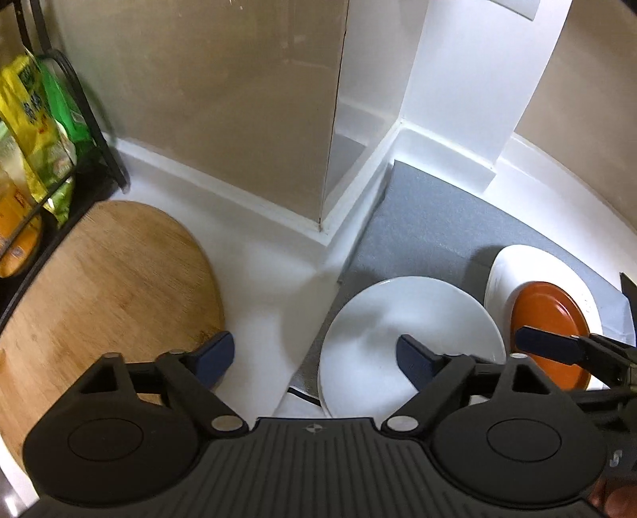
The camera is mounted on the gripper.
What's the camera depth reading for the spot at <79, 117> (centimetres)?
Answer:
22.6 cm
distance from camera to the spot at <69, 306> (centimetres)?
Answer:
24.3 cm
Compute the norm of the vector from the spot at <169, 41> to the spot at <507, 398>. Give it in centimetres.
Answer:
27.5 cm
